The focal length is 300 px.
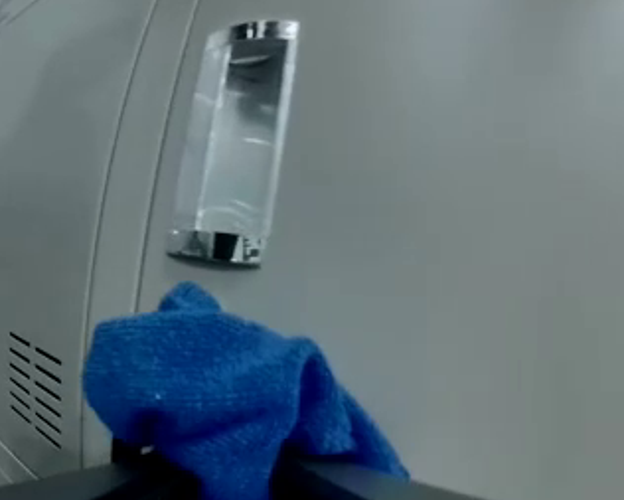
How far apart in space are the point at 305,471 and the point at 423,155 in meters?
0.101

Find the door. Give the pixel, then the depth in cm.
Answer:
(492,224), 9.1 cm

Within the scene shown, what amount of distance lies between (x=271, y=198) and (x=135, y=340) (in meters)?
0.065

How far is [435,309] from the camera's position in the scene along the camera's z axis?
9.0 centimetres

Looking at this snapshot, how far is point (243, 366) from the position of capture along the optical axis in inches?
2.82

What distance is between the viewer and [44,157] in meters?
0.137

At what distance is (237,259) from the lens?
0.103 metres

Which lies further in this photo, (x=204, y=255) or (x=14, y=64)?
(x=14, y=64)

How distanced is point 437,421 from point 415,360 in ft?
0.069

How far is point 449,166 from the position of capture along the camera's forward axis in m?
0.095

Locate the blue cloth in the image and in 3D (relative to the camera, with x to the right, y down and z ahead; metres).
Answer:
(216, 410), at (-0.022, 0.039, 0.063)

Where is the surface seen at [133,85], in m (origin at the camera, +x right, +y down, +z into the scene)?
(-0.085, -0.087, 0.127)

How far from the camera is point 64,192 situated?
128 mm

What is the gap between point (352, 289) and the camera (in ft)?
0.313

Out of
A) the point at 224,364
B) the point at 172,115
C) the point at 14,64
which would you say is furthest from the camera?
the point at 14,64

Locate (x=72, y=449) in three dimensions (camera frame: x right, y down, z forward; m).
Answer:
(-0.129, 0.109, 0.107)

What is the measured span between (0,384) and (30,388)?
5.1 cm

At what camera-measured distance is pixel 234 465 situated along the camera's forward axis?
0.202 feet

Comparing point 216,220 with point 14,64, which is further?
point 14,64
